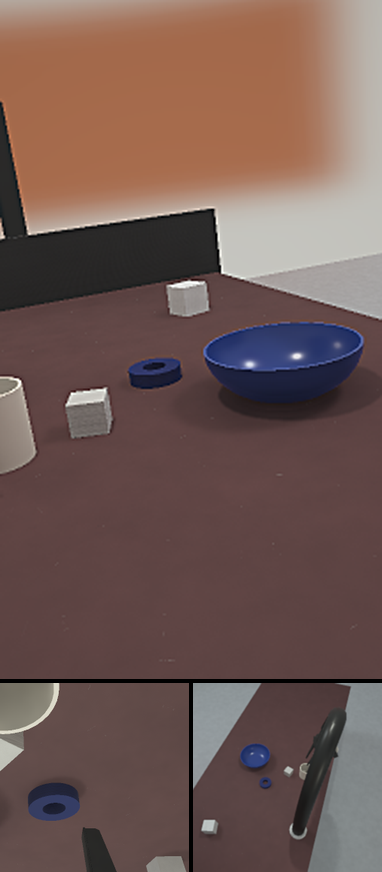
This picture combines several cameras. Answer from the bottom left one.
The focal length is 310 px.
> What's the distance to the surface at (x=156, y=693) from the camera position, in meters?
0.305 meters
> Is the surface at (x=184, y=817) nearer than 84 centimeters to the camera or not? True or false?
true
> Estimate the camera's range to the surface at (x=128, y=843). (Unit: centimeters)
59.9 centimeters
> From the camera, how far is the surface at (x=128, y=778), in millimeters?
416 millimeters
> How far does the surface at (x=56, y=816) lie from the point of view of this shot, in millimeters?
434 millimeters
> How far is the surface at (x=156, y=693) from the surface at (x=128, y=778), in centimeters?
13.7 centimeters
